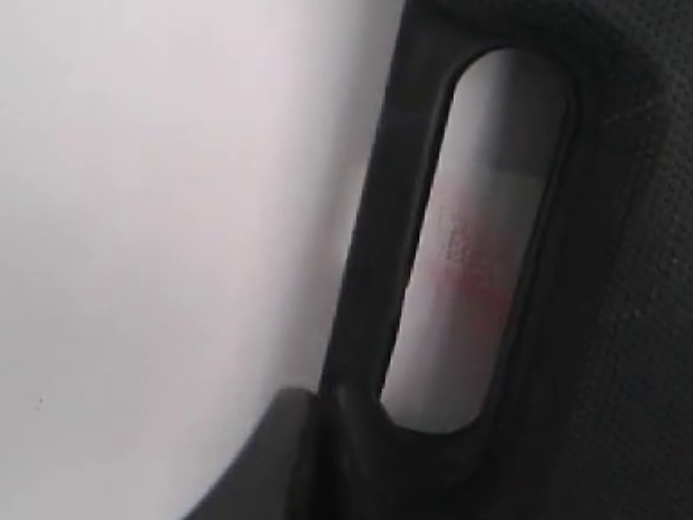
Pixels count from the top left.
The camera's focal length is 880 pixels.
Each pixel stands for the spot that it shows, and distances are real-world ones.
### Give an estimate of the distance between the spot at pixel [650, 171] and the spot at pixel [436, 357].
approx 3.2 inches

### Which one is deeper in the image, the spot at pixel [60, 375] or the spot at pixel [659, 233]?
Farther: the spot at pixel [60, 375]

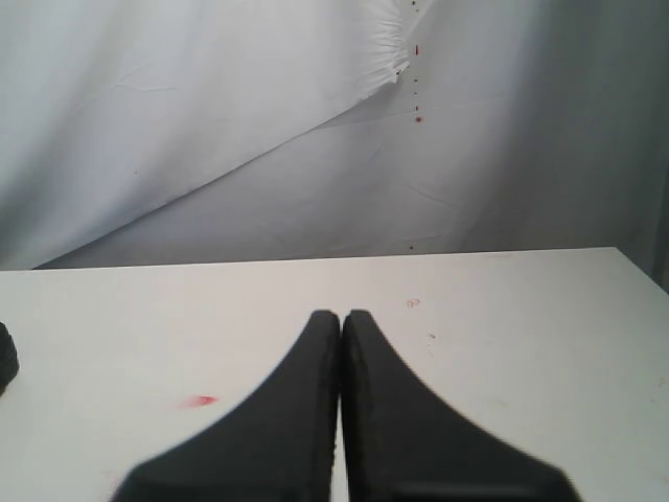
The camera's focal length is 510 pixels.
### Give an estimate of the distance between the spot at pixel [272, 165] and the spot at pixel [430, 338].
approx 19.8 inches

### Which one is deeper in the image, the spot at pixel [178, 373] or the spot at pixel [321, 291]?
Farther: the spot at pixel [321, 291]

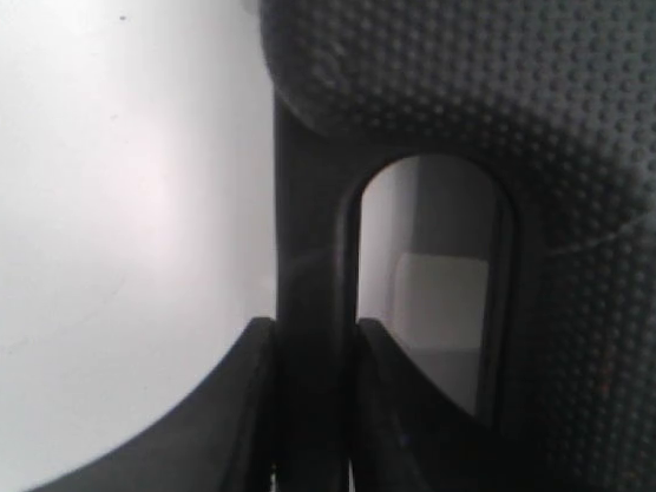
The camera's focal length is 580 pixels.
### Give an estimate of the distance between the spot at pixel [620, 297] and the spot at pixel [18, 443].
approx 5.6 inches

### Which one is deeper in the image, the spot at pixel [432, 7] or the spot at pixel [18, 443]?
Farther: the spot at pixel [18, 443]

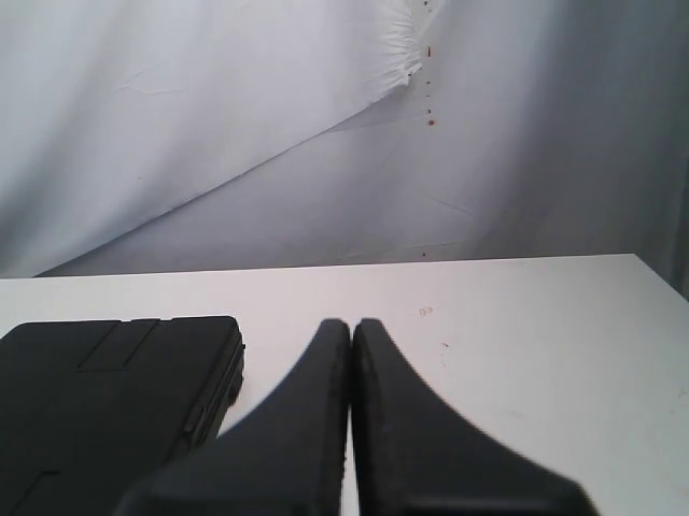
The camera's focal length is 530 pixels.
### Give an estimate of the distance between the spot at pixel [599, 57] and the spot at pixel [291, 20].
approx 19.1 inches

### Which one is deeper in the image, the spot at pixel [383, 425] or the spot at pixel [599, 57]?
Farther: the spot at pixel [599, 57]

